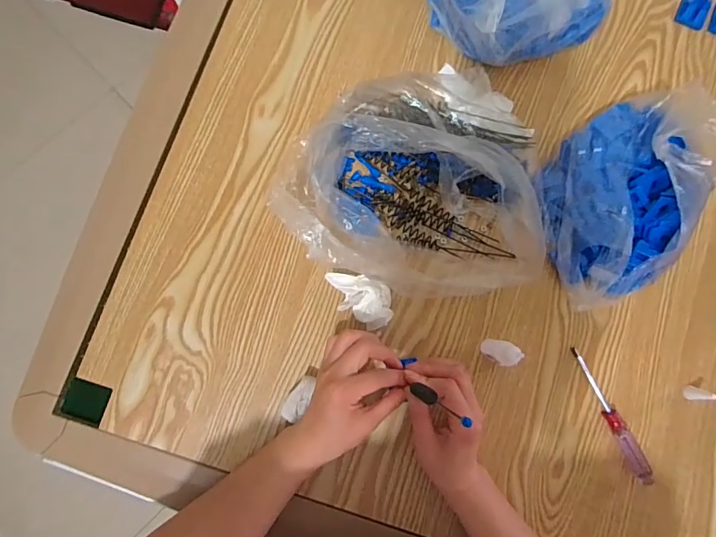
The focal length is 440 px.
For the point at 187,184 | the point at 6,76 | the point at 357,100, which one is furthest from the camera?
the point at 6,76

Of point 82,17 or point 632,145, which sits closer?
point 632,145

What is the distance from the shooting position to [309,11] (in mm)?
536

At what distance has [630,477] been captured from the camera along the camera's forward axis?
45.4 centimetres

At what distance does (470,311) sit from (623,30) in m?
0.401

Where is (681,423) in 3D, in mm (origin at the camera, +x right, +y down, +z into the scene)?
(353, 169, 468)

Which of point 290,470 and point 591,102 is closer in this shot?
point 290,470

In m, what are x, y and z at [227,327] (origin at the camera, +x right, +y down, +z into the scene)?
(-0.139, 0.063, 0.470)

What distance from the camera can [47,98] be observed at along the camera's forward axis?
166.2 centimetres

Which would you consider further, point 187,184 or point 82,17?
point 82,17

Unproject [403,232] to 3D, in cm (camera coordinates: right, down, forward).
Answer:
(5.0, -3.9, 48.6)

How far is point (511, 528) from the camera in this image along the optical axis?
1.310 feet

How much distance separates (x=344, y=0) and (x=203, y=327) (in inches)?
16.56

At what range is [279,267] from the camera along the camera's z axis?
1.582ft

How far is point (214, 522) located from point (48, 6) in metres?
1.912

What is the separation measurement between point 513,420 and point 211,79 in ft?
1.685

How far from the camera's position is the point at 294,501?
1.515 feet

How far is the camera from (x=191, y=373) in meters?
0.462

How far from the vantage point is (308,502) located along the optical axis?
46.3 centimetres

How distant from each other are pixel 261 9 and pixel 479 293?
42.6 centimetres

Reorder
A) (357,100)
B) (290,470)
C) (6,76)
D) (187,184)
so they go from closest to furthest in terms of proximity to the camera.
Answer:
(290,470)
(357,100)
(187,184)
(6,76)

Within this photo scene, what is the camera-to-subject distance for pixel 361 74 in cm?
52.6

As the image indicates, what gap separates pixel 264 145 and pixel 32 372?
344 millimetres
